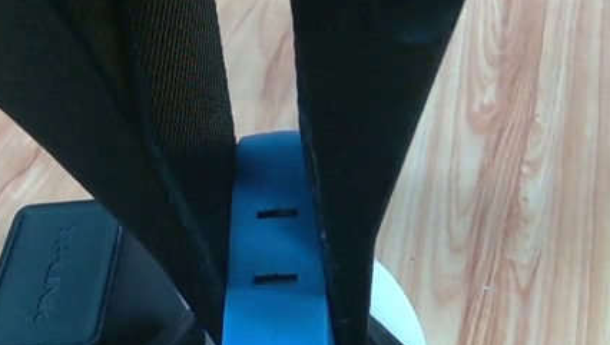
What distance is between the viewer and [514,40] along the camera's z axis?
26.9 centimetres

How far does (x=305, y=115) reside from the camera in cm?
7.0

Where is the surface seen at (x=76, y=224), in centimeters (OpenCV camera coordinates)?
(-4.6, 1.0, 12.3)

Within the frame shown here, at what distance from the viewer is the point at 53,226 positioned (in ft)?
0.404

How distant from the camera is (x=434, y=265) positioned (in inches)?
7.79

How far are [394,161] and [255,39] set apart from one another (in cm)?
22.7

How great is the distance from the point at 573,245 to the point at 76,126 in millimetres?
171

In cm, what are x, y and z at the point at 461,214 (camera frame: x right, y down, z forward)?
(5.2, 1.4, 21.1)

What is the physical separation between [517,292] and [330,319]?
112 millimetres

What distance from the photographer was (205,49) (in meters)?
0.102

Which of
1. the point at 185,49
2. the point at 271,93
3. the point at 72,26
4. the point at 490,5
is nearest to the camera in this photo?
the point at 72,26

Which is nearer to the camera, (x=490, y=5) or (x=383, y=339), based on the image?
(x=383, y=339)

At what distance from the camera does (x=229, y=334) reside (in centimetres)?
9.2

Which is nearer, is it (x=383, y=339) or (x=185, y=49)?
(x=185, y=49)

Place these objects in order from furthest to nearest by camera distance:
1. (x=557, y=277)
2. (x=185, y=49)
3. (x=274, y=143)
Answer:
(x=557, y=277) → (x=274, y=143) → (x=185, y=49)

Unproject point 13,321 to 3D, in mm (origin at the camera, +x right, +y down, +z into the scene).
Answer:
(-54, 27, 109)

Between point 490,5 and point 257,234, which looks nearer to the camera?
point 257,234

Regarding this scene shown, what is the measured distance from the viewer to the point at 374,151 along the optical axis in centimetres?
7.3

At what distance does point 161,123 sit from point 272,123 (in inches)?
6.97

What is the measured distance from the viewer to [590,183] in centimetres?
21.3

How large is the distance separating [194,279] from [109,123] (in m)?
0.032

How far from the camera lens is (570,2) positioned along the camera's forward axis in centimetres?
28.2
